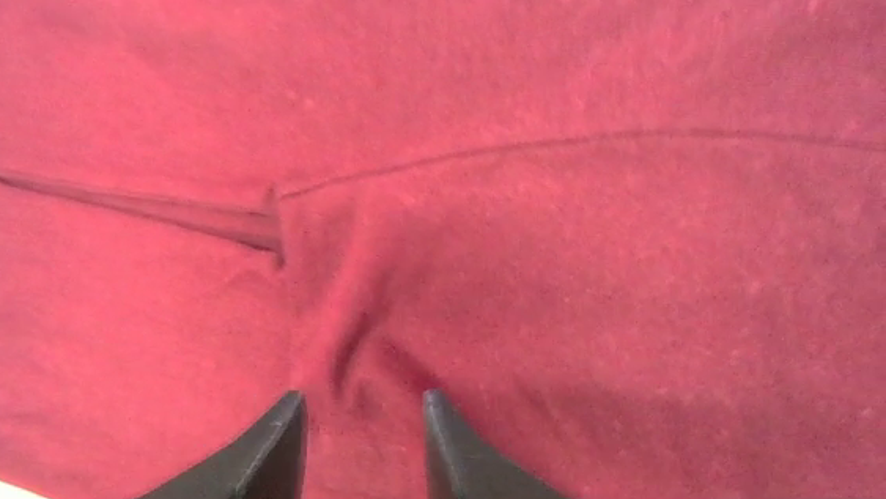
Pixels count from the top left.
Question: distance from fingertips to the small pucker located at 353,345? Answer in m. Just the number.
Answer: 0.071

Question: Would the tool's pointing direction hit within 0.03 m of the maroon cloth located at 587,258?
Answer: no

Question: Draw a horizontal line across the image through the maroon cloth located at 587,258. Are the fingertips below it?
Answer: yes

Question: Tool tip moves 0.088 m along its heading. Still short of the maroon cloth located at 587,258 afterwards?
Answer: no

